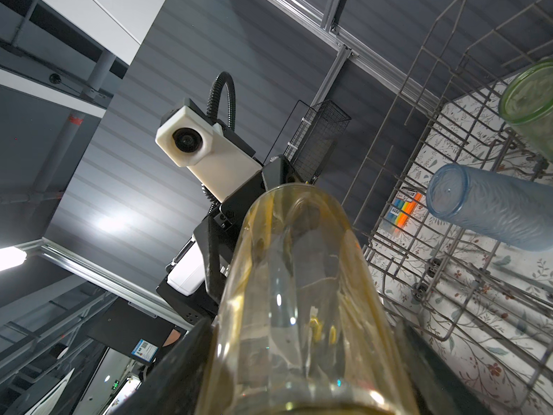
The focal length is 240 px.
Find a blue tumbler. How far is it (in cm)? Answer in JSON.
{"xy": [500, 206], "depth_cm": 27.2}
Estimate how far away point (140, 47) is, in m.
0.747
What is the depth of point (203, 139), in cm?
18.5
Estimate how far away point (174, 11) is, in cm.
75.2
